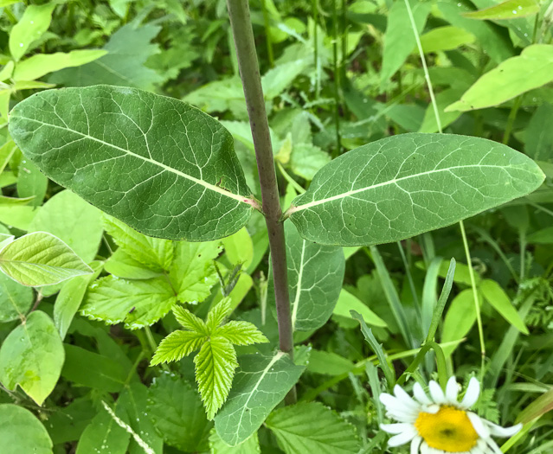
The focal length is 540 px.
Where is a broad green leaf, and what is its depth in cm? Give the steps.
Position in the image: (408, 188)
Endpoints: (287, 213), (533, 163)
Apparent size = √((533 - 287)² + (213 - 163)²) = 251 px
Physical size ≈ 9.7 cm
Depth = focal length · physical size / apparent size = 540 · 9.7 / 251 = 20.9 cm
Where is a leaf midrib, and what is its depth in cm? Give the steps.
Position in the image: (151, 162)
Endpoints: (20, 117), (250, 201)
Apparent size = √((250 - 20)² + (201 - 117)²) = 245 px
Physical size ≈ 10.1 cm
Depth = focal length · physical size / apparent size = 540 · 10.1 / 245 = 22.3 cm
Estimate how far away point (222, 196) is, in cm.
21.7
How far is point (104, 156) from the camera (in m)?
0.199
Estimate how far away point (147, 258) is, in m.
0.302
